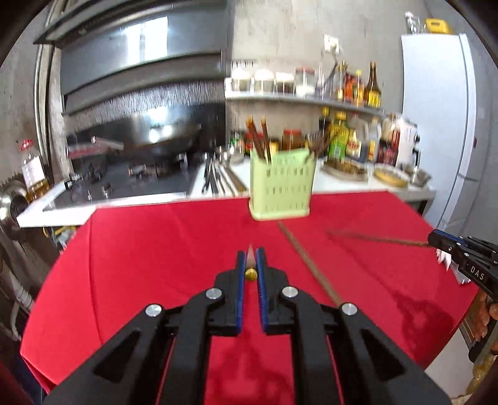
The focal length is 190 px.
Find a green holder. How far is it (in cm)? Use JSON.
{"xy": [282, 184], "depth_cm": 39.7}
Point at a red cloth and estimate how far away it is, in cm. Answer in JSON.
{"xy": [130, 258], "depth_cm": 31.0}
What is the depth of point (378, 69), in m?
0.683
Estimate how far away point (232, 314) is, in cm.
6.9
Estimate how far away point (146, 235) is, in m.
0.368
